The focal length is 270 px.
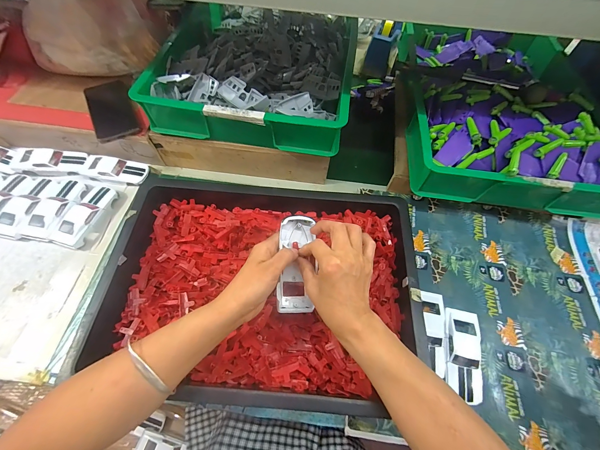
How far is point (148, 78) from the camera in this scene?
459 millimetres

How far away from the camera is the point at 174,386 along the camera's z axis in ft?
0.993

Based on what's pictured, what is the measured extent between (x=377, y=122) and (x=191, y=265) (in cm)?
57.3

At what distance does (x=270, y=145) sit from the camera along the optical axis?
19.52 inches

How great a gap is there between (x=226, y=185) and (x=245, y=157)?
89 millimetres

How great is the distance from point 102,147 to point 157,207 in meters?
0.217

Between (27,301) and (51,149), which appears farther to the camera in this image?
(51,149)

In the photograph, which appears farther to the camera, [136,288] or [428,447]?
[136,288]

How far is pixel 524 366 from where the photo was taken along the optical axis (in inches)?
16.64

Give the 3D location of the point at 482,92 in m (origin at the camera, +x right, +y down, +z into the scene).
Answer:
(0.335, -0.244, 0.493)

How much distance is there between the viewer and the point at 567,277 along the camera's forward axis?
49.8 centimetres

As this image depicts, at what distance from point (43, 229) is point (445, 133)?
739mm

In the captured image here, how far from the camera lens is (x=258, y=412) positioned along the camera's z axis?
382 mm

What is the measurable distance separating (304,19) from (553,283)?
0.753 meters

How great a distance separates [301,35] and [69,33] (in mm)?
469

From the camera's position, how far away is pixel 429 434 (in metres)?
0.265

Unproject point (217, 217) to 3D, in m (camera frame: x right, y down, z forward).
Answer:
(-0.147, -0.014, 0.482)

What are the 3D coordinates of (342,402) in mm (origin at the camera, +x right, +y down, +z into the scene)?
(50, 209, 317)

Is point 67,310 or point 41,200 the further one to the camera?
point 41,200

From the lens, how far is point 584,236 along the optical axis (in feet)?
1.753

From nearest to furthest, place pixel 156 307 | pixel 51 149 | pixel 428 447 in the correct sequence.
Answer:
1. pixel 428 447
2. pixel 156 307
3. pixel 51 149

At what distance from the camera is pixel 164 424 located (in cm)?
57.1

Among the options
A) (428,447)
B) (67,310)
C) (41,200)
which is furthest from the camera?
(41,200)
